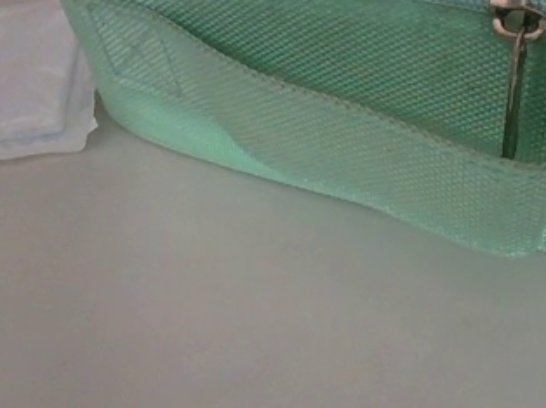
Please compute the straight-line distance between the surface at (x=339, y=131) and the green case located at (x=486, y=72). Answer in mm.
Answer:
36 mm
Find out if the green case located at (x=486, y=72) is farther than 70 mm from the camera
Write 1 for yes and 0 for no.
Answer:
1
For this image, determine the depth of the surface at (x=233, y=398). Answer in mm.
Answer:
176 mm
How much distance lies between the surface at (x=159, y=308) and the surface at (x=233, y=398), point to point? Answer in mm.
Answer:
38 mm
Estimate, in the real 3D scene, the distance from the surface at (x=152, y=304) to the surface at (x=496, y=313). Answer in mm.
Answer:
97 mm
What's the depth of the surface at (x=541, y=96) in this frame? Answer in mm.
Answer:
137 mm
